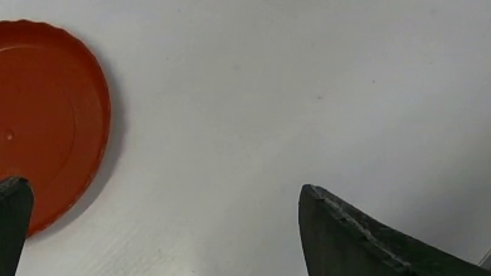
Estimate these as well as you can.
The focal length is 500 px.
left/right shift for the red-orange plate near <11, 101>:
Left 12.5cm
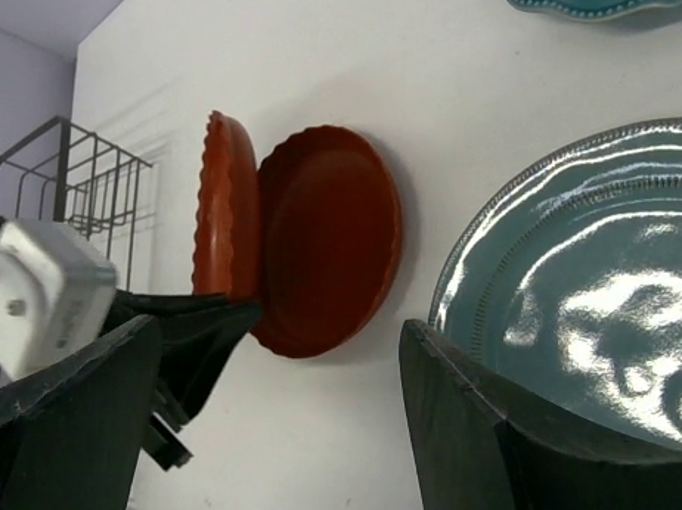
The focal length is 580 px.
left/right shift for the plain grey-teal plate near <600, 283>:
Right 15.4cm
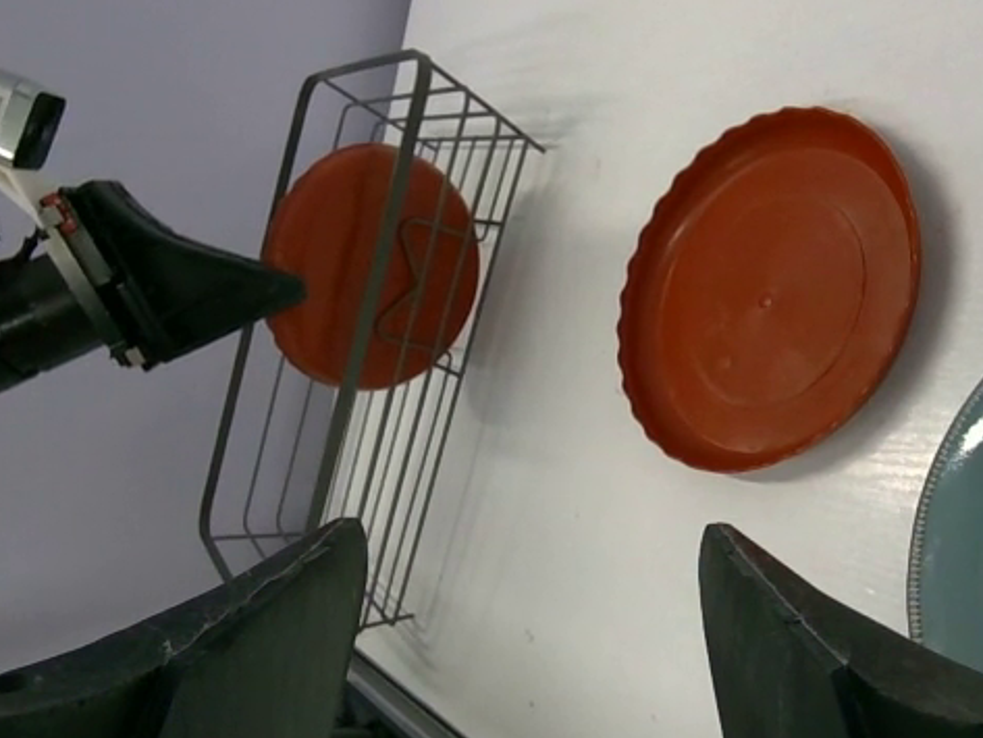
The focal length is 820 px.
left/right shift for the red plate near <776, 265>:
Right 10.7cm
